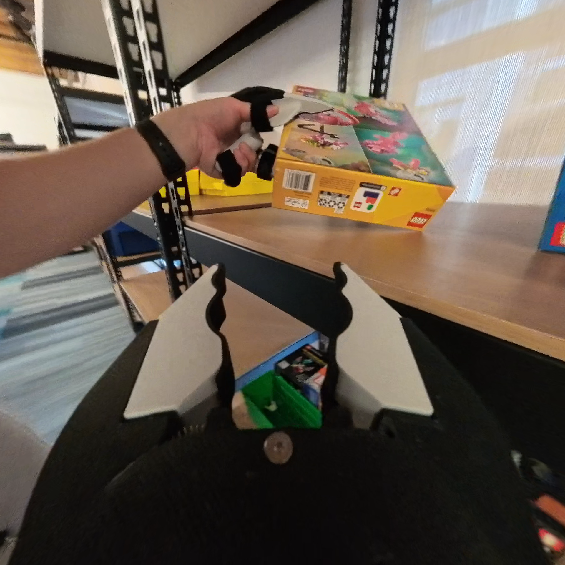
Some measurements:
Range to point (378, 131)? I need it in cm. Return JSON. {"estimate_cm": 31.9}
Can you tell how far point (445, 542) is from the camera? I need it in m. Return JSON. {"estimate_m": 0.039}
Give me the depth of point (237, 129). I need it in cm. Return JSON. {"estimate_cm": 30.9}
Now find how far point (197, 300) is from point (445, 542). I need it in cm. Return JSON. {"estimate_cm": 9.4}
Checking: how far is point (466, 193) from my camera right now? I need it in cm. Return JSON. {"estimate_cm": 58.0}
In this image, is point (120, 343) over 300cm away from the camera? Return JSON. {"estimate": false}
